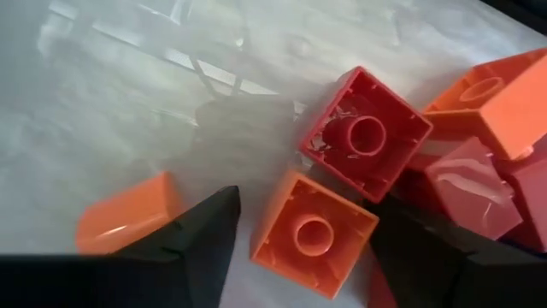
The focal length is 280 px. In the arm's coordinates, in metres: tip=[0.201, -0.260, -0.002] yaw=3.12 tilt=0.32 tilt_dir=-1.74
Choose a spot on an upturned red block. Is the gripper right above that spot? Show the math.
Upturned red block: at (367, 132)
Going straight down, the gripper lands at: (300, 201)
Offset right in the image ≈ 0.018 m
Offset up in the image ≈ 0.026 m
Image right, in the arm's axes = (cos(yaw), sin(yaw)) = (cos(3.12), sin(3.12)) = (-1.000, 0.022)
Image up, in the arm's axes = (-sin(yaw), cos(yaw)) = (-0.022, -1.000)
Move = offset right · image right + offset up · image up = 0.018 · (-1.000, 0.022) + 0.026 · (-0.022, -1.000) = (-0.019, -0.026) m
Goal = tip + move = (0.201, -0.260) + (-0.019, -0.026) = (0.182, -0.286) m
Distance to move = √((-0.019)² + (-0.026)²) = 0.032 m
Lined up (within 0.02 m)? 0.032 ≥ 0.02, so no
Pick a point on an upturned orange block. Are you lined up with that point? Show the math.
Upturned orange block: at (314, 233)
Going straight down, the gripper lands at: (300, 201)
Offset right in the image ≈ 0.001 m
Offset up in the image ≈ -0.006 m
Image right, in the arm's axes = (cos(yaw), sin(yaw)) = (cos(3.12), sin(3.12)) = (-1.000, 0.022)
Image up, in the arm's axes = (-sin(yaw), cos(yaw)) = (-0.022, -1.000)
Move = offset right · image right + offset up · image up = 0.001 · (-1.000, 0.022) + (-0.006) · (-0.022, -1.000) = (-0.001, 0.006) m
Goal = tip + move = (0.201, -0.260) + (-0.001, 0.006) = (0.200, -0.254) m
Distance to move = √((-0.001)² + 0.006²) = 0.006 m
Lined up (within 0.02 m)? 0.006 < 0.02, so yes
